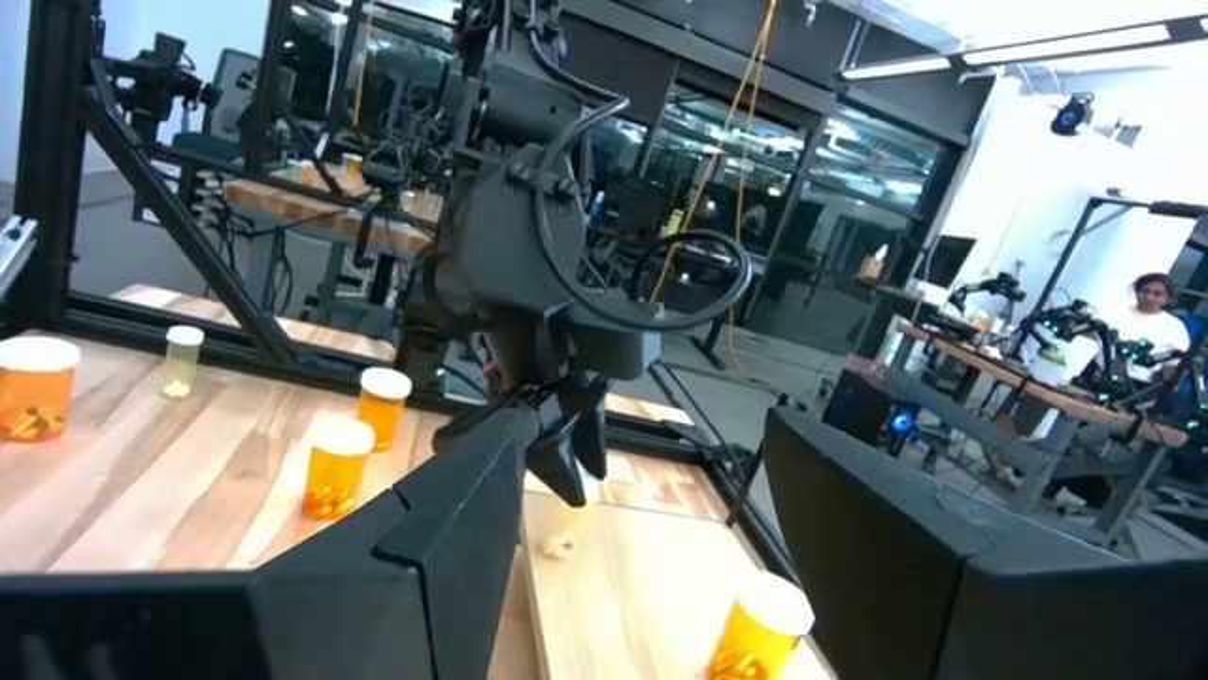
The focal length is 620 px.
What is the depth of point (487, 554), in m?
0.080
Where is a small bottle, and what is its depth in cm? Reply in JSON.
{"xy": [185, 337], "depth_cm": 54.8}
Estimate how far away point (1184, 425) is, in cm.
281.6
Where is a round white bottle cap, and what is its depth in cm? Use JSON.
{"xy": [346, 437], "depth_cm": 46.3}
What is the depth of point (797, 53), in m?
4.587
